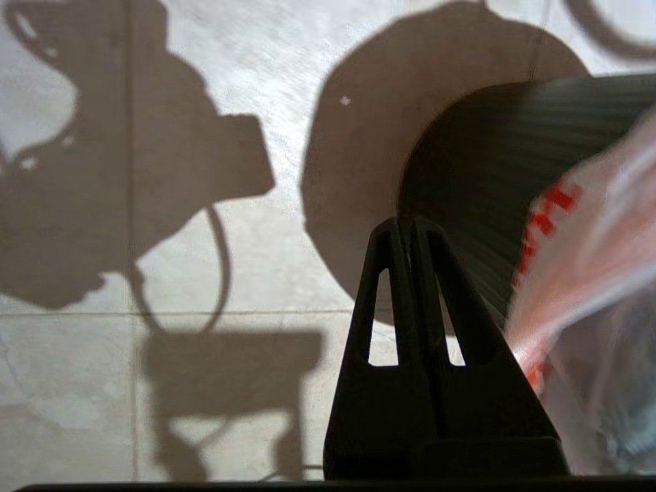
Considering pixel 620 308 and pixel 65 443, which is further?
pixel 65 443

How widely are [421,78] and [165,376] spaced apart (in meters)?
0.323

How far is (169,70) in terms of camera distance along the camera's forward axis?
0.307 m

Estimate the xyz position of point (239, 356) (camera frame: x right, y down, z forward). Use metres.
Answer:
(-0.077, 0.096, 0.393)

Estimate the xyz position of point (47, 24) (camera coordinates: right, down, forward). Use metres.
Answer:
(-0.170, -0.134, 0.284)

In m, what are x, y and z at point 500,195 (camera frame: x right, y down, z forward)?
(0.098, -0.029, 0.245)

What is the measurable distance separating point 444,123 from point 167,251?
23.5 cm

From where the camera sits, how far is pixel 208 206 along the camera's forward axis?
343 mm

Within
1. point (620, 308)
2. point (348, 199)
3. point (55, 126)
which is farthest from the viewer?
point (348, 199)

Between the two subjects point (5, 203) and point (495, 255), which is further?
point (5, 203)

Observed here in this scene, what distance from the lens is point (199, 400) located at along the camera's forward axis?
400 mm

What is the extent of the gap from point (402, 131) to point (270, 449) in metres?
0.325

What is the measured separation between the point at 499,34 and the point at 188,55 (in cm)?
24.0

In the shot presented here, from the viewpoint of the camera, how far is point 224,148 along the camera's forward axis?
332 mm

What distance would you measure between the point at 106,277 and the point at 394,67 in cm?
27.0

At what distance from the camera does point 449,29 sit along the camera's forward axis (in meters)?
0.339

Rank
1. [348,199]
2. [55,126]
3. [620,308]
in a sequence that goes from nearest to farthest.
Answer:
1. [620,308]
2. [55,126]
3. [348,199]

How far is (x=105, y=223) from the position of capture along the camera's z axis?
332mm

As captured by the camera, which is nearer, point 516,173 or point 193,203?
point 516,173

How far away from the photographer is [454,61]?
0.348 m

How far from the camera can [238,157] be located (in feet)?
1.104

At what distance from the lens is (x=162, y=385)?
387 mm

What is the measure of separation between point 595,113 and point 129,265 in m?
0.322
